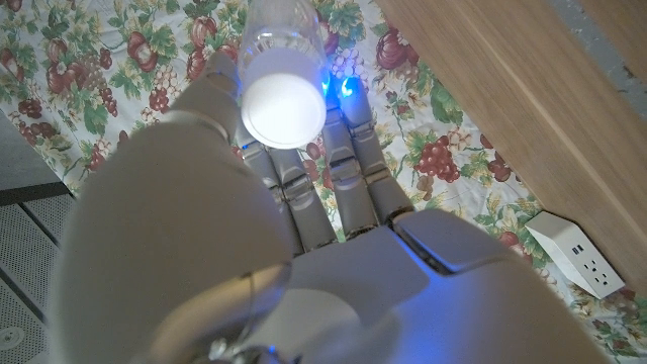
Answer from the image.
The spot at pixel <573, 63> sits 21.1 centimeters from the camera.
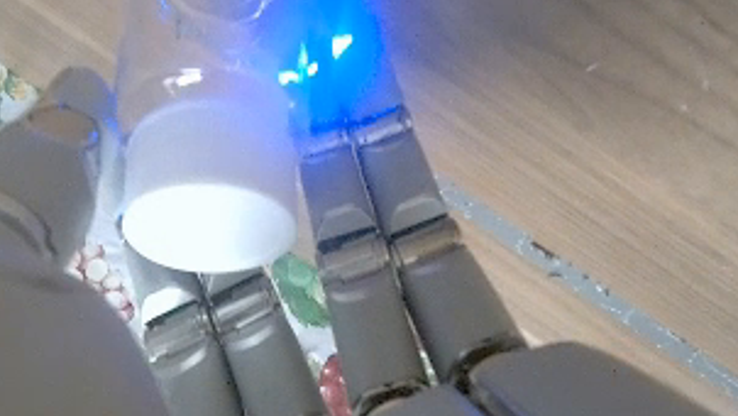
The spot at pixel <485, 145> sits 19.7 centimeters from the camera.
